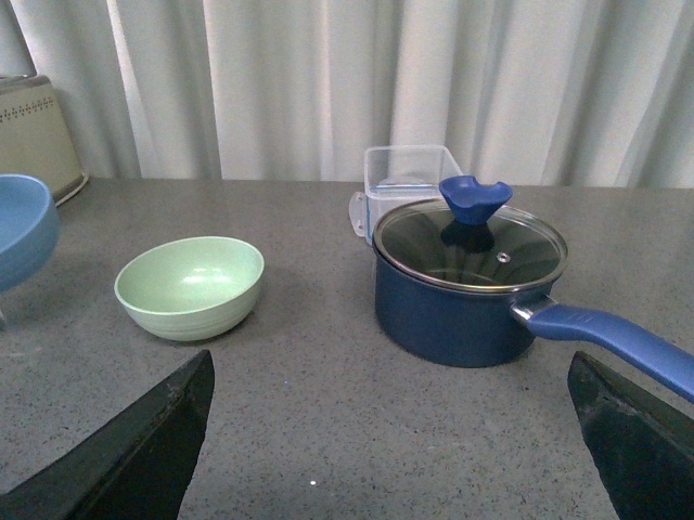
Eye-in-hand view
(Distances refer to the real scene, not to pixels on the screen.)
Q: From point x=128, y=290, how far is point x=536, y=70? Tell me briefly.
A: ~24.8 inches
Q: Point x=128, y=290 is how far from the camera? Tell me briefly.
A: 15.6 inches or so.
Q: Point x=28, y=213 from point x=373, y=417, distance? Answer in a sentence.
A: That's roughly 14.8 inches.
